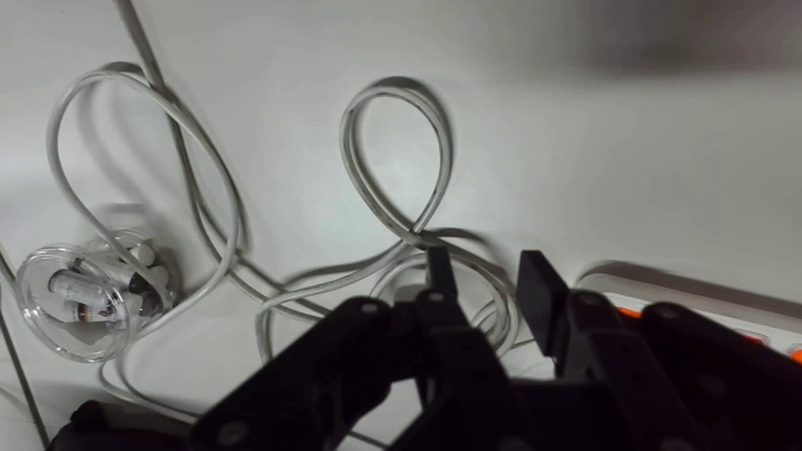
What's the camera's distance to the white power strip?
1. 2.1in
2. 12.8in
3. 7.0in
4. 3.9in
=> 2. 12.8in
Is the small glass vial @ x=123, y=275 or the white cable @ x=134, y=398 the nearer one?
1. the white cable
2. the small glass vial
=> 2. the small glass vial
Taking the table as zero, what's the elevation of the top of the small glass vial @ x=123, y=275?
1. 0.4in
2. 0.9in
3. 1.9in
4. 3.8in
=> 3. 1.9in
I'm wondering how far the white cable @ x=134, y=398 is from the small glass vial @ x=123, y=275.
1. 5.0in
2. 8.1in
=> 2. 8.1in
